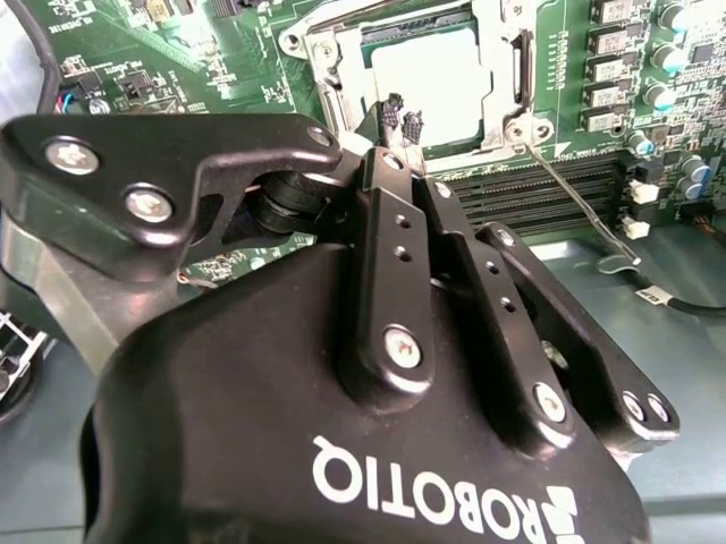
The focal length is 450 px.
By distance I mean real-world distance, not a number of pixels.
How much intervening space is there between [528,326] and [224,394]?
62 mm

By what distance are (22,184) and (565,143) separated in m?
0.191

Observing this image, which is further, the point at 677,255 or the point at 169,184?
the point at 677,255

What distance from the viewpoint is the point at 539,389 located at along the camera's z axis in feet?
0.254

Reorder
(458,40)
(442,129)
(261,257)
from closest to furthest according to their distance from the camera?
(458,40)
(442,129)
(261,257)

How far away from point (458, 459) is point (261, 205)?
0.251 ft

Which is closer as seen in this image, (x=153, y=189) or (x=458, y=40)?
(x=153, y=189)

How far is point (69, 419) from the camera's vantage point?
21.2cm

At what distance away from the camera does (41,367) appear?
0.761ft

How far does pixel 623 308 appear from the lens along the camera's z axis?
0.197 m

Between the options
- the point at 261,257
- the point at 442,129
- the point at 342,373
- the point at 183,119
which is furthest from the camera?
the point at 261,257

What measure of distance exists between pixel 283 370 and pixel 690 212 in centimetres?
22.9

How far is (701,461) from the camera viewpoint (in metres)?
0.147

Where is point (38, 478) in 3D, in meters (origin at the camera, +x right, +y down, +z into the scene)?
(-0.141, 0.092, 0.194)

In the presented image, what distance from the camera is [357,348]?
2.65 inches

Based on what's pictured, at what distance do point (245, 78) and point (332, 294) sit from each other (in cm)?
12.9

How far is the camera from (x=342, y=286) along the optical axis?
0.282 feet

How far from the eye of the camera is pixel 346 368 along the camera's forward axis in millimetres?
68

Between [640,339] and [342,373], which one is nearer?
[342,373]

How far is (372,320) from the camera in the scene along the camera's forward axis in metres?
0.071

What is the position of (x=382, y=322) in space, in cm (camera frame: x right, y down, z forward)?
(0.4, 0.8, 7.2)

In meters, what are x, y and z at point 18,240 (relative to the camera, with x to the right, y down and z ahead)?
(-0.055, -0.005, 0.072)
